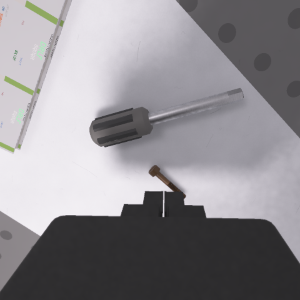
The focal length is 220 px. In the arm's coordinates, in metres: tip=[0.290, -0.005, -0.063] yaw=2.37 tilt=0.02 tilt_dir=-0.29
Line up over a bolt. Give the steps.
Bolt: pixel (163, 179)
Spot straight below the gripper: (164, 180)
Offset right in the image ~ -0.001 m
Offset up in the image ~ 0.002 m
Image right, in the arm's axes = (cos(yaw), sin(yaw)) = (cos(2.37), sin(2.37)) = (-0.717, 0.697)
Image up, in the arm's axes = (-sin(yaw), cos(yaw)) = (-0.697, -0.717)
Move = offset right * image right + offset up * image up = -0.001 * (-0.717, 0.697) + 0.002 * (-0.697, -0.717) = (-0.001, -0.002) m
Goal = tip + move = (0.290, -0.005) + (-0.001, -0.002) = (0.289, -0.007) m
Length of the move = sqrt((-0.001)**2 + (-0.002)**2) = 0.002 m
Already lined up (within 0.02 m)? 0.002 < 0.02, so yes
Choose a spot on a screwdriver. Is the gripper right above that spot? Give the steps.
Screwdriver: pixel (144, 120)
Spot straight below the gripper: (164, 180)
Offset right in the image ~ -0.014 m
Offset up in the image ~ 0.055 m
Image right, in the arm's axes = (cos(yaw), sin(yaw)) = (cos(2.37), sin(2.37)) = (-0.717, 0.697)
Image up, in the arm's axes = (-sin(yaw), cos(yaw)) = (-0.697, -0.717)
Move = offset right * image right + offset up * image up = -0.014 * (-0.717, 0.697) + 0.055 * (-0.697, -0.717) = (-0.028, -0.049) m
Goal = tip + move = (0.290, -0.005) + (-0.028, -0.049) = (0.262, -0.054) m
Length of the move = sqrt((-0.028)**2 + (-0.049)**2) = 0.056 m
Lined up (within 0.02 m)? 0.056 >= 0.02, so no
